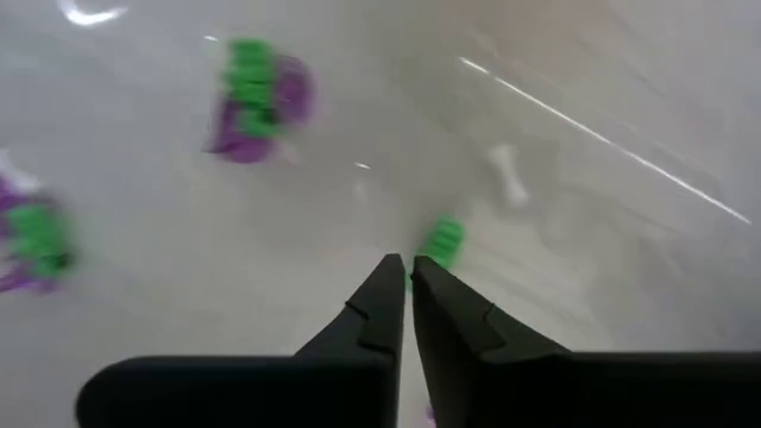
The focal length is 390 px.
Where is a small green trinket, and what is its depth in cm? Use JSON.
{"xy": [446, 241], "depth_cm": 15.8}
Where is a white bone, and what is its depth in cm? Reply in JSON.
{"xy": [509, 175], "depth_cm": 15.0}
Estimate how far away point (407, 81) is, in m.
0.144
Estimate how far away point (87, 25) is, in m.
0.149
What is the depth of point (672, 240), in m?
0.151
